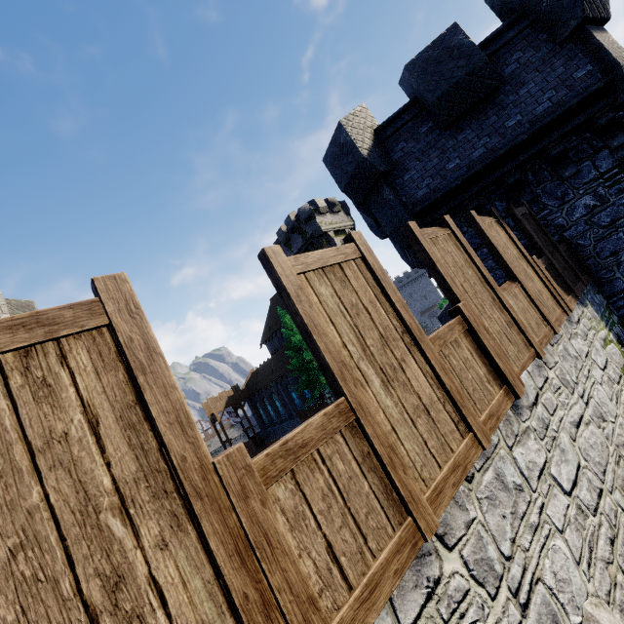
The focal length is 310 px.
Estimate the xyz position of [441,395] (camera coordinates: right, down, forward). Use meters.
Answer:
(1.10, 0.71, 2.66)

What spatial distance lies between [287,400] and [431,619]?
41.7 m

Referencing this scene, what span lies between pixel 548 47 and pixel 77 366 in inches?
410

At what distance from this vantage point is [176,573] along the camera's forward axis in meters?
1.30

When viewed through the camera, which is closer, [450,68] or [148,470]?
[148,470]

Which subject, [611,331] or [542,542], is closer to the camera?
[542,542]

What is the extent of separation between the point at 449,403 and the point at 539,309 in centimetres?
299

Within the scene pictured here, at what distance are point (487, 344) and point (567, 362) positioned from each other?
2076mm

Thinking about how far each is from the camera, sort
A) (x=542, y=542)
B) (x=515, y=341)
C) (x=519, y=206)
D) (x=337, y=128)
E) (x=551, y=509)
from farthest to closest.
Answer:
(x=337, y=128), (x=519, y=206), (x=515, y=341), (x=551, y=509), (x=542, y=542)

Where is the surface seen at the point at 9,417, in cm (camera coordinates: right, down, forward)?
(-122, 42, 125)

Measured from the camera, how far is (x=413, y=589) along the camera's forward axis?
1.81m

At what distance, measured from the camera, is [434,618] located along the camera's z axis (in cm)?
179

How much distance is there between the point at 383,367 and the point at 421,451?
2.16ft

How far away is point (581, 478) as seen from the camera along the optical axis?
3240mm

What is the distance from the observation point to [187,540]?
1367 millimetres

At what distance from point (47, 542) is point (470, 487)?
101 inches

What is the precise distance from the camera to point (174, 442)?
1467 millimetres

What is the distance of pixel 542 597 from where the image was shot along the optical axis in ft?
7.45

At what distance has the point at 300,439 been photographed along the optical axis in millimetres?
1819

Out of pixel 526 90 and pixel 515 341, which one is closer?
pixel 515 341

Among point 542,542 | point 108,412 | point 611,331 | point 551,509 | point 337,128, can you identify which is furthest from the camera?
point 337,128

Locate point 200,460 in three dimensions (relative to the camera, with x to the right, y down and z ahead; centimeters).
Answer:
(-53, 71, 149)

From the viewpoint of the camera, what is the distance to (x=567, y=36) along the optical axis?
6.72 metres
